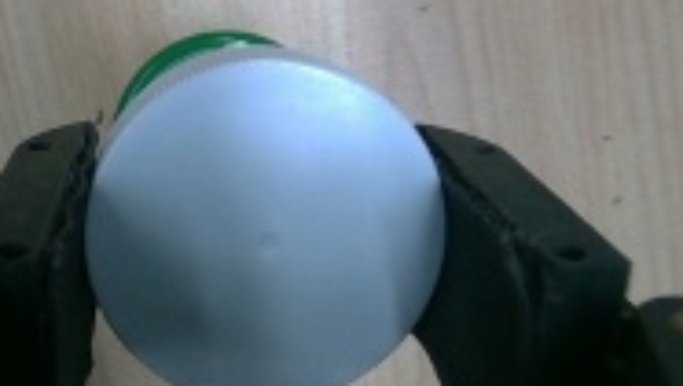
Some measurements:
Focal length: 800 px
Point (9,343) or point (504,71), which one's closer? Answer in JSON.
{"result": "point (9,343)"}
Can you tell how far the small bottle at (269,248) is from the camera in millimetres? Answer in JSON.
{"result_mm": 88}
What's the 3D distance the small bottle at (269,248) to point (504,71) in millimetres? Answer in JSON.
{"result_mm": 104}
Which is further into the scene, point (339,38) or point (240,159)? Answer in JSON.
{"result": "point (339,38)"}
farther from camera: point (60,321) or point (123,56)? Answer in JSON.
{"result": "point (123,56)"}
